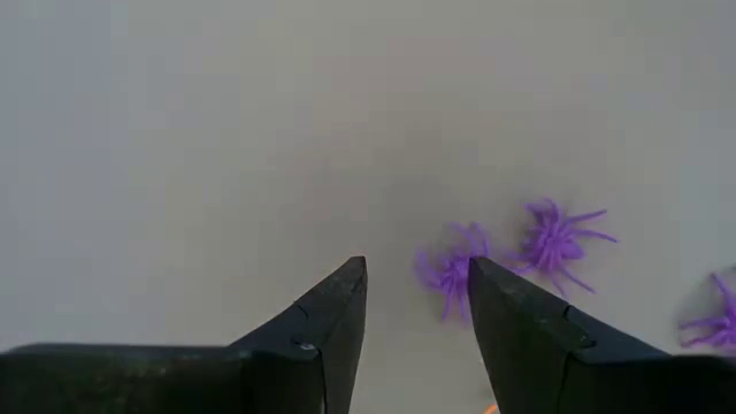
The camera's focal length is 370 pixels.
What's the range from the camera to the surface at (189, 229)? approx. 13.5 centimeters
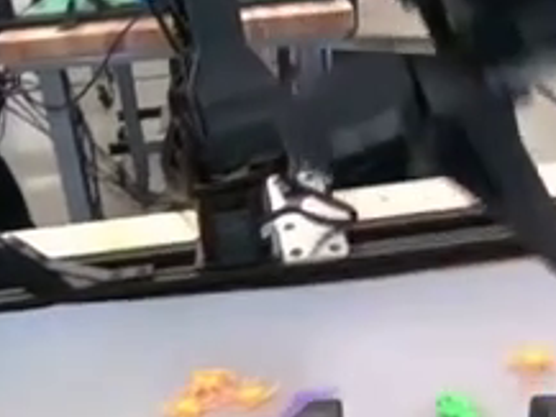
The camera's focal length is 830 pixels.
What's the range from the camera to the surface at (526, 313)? approx. 56.3 centimeters
